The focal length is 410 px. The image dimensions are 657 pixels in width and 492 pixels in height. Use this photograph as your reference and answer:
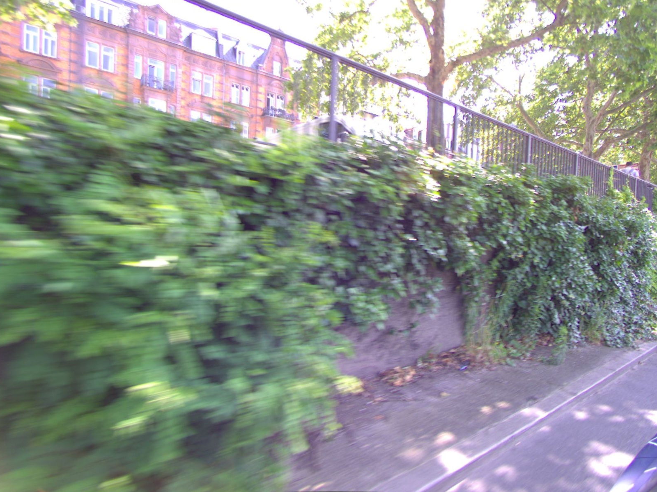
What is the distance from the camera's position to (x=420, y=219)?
3.51m

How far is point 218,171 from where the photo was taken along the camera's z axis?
245 centimetres

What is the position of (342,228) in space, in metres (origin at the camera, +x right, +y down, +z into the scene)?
(0.10, -0.12, 2.89)

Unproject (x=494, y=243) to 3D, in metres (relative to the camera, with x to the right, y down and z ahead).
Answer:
(1.80, -0.03, 4.40)

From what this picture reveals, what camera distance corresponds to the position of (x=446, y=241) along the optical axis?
415 cm

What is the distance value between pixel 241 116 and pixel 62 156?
0.95 metres

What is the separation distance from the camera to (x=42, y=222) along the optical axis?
184 centimetres

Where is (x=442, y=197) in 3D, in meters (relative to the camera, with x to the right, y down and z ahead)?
(1.11, -0.46, 3.94)

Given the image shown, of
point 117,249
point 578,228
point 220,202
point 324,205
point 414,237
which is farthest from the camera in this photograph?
point 578,228

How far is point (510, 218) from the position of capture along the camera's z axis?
4.61 meters

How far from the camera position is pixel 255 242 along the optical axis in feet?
8.57

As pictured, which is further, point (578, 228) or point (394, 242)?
point (578, 228)

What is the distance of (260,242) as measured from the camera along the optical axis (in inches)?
107

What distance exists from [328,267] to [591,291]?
5123 mm

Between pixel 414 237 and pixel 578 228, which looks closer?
pixel 414 237

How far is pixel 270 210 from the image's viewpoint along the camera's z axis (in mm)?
2602

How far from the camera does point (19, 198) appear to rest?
6.16ft

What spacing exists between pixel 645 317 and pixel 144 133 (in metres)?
8.57

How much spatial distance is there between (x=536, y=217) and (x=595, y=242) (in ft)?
6.64

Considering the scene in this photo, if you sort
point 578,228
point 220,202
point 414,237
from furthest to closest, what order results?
point 578,228 → point 414,237 → point 220,202

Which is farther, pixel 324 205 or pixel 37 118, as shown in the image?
pixel 324 205

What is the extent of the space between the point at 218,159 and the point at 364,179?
3.68 ft

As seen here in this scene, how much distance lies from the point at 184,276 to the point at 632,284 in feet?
27.4
